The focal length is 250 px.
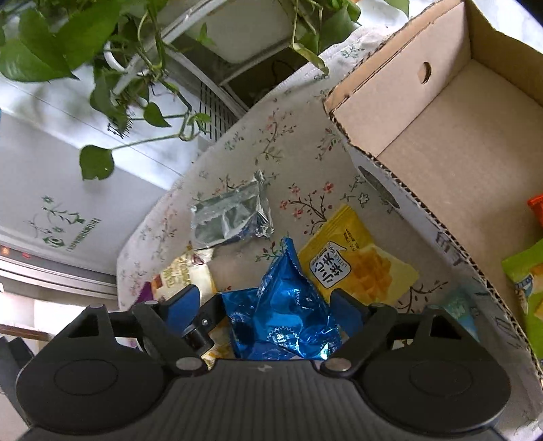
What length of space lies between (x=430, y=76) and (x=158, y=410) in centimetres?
24.1

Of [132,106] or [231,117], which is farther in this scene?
[231,117]

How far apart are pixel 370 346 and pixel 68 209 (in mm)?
456

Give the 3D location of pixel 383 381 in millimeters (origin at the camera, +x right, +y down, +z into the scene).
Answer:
(28, 35, 46)

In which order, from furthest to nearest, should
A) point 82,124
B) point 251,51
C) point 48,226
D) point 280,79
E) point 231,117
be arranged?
point 280,79 → point 231,117 → point 251,51 → point 48,226 → point 82,124

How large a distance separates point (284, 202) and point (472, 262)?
17.1 centimetres

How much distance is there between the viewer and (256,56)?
0.43 meters

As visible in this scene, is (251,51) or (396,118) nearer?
(396,118)

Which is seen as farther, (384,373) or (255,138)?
(255,138)

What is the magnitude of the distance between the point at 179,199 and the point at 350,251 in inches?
9.91

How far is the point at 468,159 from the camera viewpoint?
5.39 inches

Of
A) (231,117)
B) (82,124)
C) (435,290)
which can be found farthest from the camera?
(231,117)

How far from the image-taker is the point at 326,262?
0.18 meters

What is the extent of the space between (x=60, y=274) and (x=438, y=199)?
2.859 feet

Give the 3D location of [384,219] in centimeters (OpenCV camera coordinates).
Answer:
(9.1, -1.0, 17.6)

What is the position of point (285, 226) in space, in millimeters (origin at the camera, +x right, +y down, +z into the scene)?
(19, -5, 225)

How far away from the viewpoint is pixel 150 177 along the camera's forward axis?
12.78 inches

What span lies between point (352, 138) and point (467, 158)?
0.315 feet

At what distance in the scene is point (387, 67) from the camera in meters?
0.12

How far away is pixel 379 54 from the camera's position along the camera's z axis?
11.1 centimetres

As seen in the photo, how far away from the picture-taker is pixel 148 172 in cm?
32.3

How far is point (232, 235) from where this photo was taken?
21.8 cm

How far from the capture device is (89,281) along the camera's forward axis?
2.180ft
